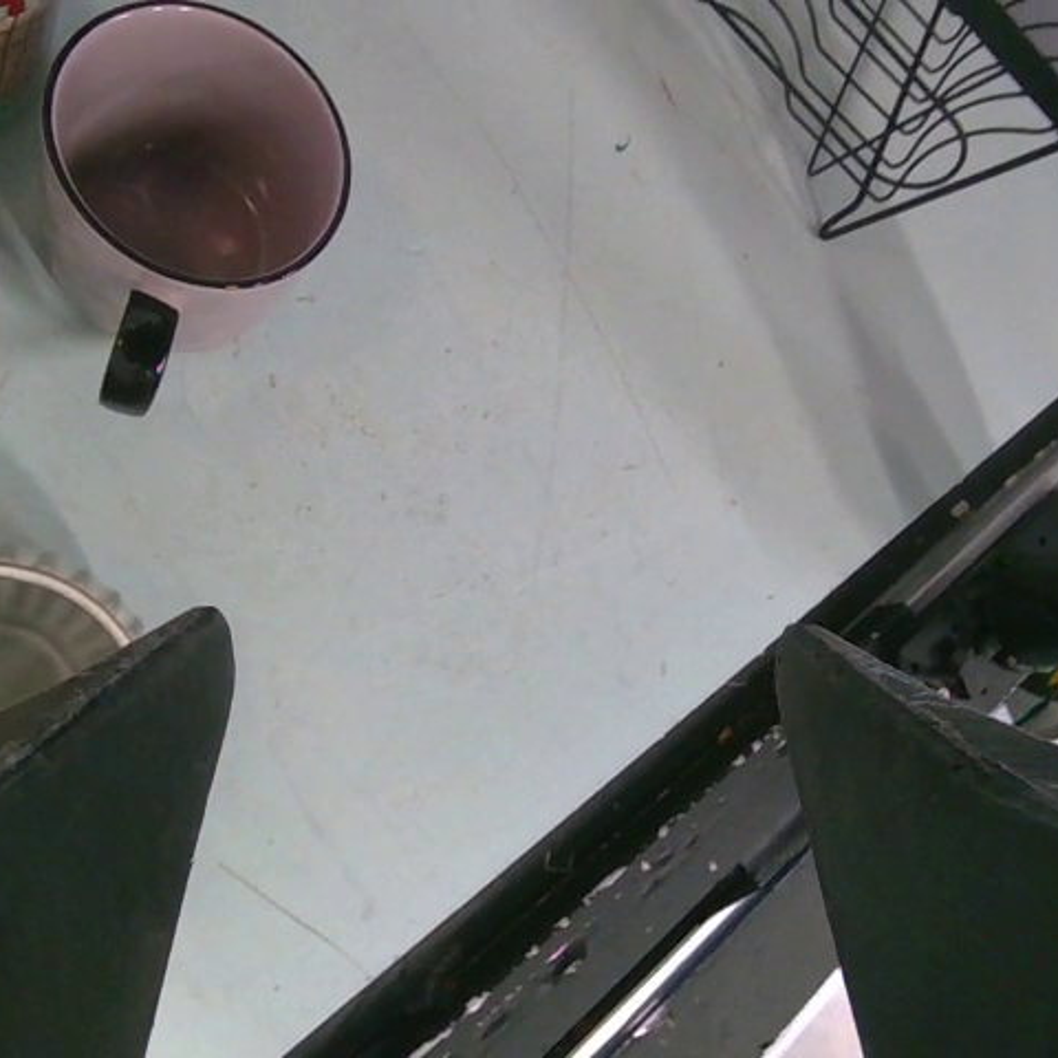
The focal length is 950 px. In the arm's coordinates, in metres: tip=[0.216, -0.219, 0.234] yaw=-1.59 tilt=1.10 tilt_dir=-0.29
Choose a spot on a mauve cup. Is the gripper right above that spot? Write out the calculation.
Mauve cup: pixel (197, 142)
Where the gripper would land: (218, 664)
Gap right in the picture ≈ -0.021 m
Gap up in the picture ≈ 0.186 m
Picture right, in the arm's axes = (cos(yaw), sin(yaw)) = (cos(-1.59), sin(-1.59)) = (-0.019, -1.000)
Picture up, in the arm's axes = (-sin(yaw), cos(yaw)) = (1.000, -0.019)
Move = gap right × picture right + gap up × picture up = -0.021 × (-0.019, -1.000) + 0.186 × (1.000, -0.019) = (0.186, 0.017) m
Target = tip + move = (0.216, -0.219) + (0.186, 0.017) = (0.402, -0.202) m
Distance to move = √(0.186² + 0.017²) = 0.187 m
Lined up (within 0.02 m)? 0.187 ≥ 0.02, so no
